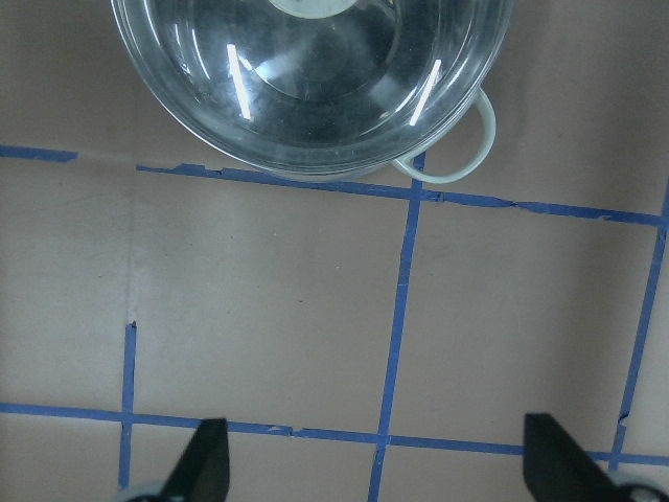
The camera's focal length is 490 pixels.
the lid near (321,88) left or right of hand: left
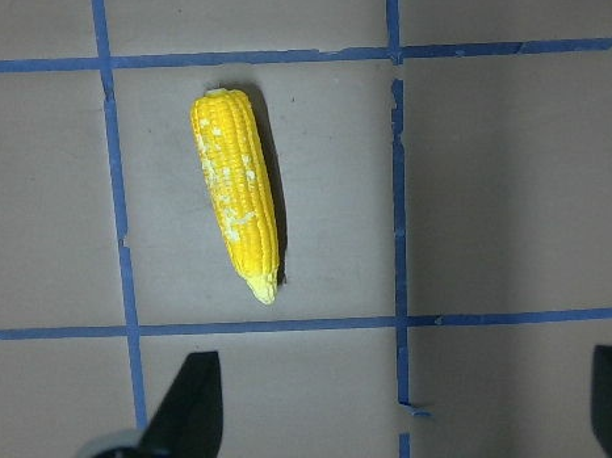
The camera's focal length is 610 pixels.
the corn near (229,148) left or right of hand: left
